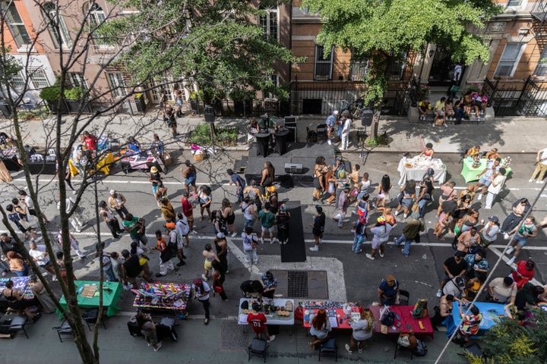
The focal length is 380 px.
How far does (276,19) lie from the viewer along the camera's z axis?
17984 millimetres

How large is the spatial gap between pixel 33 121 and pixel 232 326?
677 inches

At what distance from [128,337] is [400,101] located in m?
16.5

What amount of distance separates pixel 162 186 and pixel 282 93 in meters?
6.36

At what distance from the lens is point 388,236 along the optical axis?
11.2 metres

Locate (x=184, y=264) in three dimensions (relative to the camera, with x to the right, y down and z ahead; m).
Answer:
(-2.71, 2.53, 11.62)

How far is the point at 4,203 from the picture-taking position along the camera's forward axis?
567 inches

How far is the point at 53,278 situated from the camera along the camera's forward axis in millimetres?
11438

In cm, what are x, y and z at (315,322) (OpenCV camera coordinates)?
(95, 317, 852)

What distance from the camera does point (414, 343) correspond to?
8.75 metres

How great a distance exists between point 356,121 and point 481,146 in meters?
5.73

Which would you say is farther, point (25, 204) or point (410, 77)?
point (410, 77)

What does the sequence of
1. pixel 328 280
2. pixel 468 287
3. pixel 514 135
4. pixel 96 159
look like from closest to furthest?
pixel 96 159
pixel 468 287
pixel 328 280
pixel 514 135

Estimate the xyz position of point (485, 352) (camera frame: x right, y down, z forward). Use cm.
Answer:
(453, 364, 809)

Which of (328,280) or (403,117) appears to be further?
(403,117)

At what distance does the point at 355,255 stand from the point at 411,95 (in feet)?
35.0

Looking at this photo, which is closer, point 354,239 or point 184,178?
point 354,239

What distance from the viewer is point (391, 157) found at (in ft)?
54.9

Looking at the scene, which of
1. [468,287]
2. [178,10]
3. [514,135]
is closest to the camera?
[468,287]

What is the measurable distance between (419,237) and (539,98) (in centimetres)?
1317

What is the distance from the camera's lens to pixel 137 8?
46.2 ft

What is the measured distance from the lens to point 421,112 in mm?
18625

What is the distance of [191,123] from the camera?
19578mm
